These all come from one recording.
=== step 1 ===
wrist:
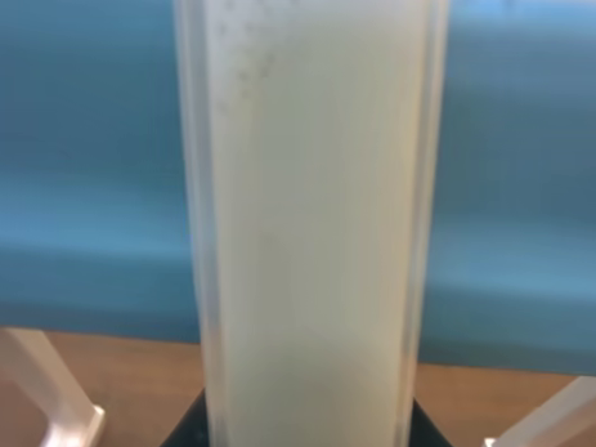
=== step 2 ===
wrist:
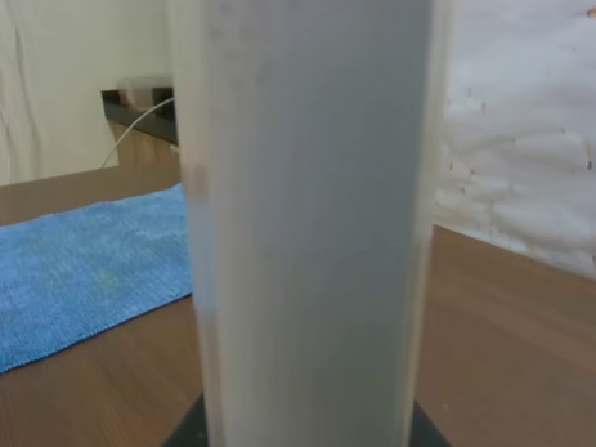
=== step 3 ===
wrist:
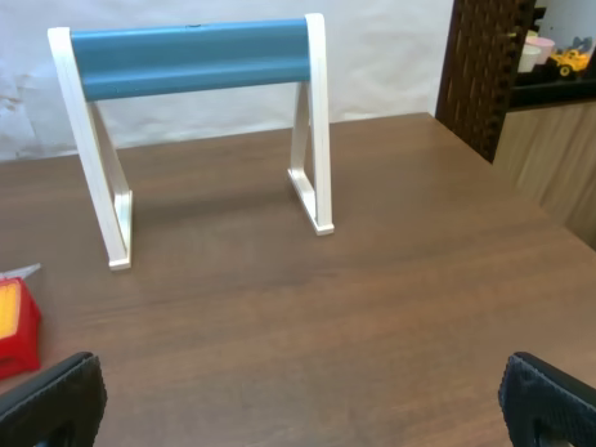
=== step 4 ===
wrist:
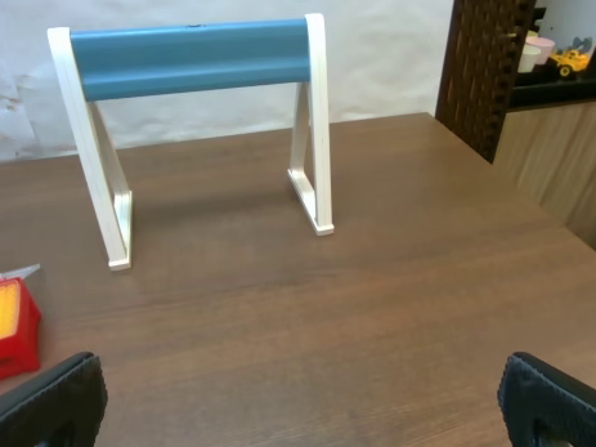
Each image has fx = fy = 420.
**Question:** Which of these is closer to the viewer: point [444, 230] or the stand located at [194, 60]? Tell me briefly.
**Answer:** The stand located at [194, 60], I think.

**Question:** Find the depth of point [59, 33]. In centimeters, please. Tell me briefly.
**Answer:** 43.3 cm.

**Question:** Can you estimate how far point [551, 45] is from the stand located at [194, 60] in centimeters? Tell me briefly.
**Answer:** About 93.2 cm, straight-line.

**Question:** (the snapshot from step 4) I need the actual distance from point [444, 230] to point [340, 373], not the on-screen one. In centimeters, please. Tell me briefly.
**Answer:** approx 28.7 cm

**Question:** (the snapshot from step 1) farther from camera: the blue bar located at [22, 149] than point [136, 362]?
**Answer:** no

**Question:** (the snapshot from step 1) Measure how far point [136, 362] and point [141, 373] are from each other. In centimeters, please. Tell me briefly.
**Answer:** Approximately 1.2 cm.

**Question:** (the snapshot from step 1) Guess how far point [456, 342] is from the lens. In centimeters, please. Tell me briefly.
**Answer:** Approximately 8.2 cm.

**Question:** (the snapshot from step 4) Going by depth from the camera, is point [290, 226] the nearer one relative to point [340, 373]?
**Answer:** no

